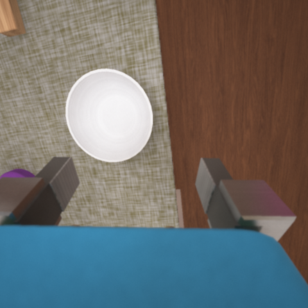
Operator: quick check: the surface at <292, 179> or the block at <7, 17> closer to cam?
Robot: The block at <7, 17>.
Operator: does the camera sit more than 400 millimetres from the surface at <107, 91>
Robot: No.
Operator: If I'm looking through this camera, how far away is the bowl at <109, 115>? No need to be exact. Write numbers in words.
Robot: Two hundred fifty-five millimetres.
Operator: dist the bowl at <109, 115> to the surface at <292, 179>? No need to be exact. Write numbers in words.
Robot: One thousand two hundred ninety-six millimetres.
Operator: depth of the surface at <156, 147>
No need to be exact. Write numbers in words.
Robot: Two hundred sixty-eight millimetres.
Operator: What's the distance from my viewpoint to the surface at <80, 39>? No need to be exact. Write numbers in words.
Robot: Two hundred twenty-nine millimetres.
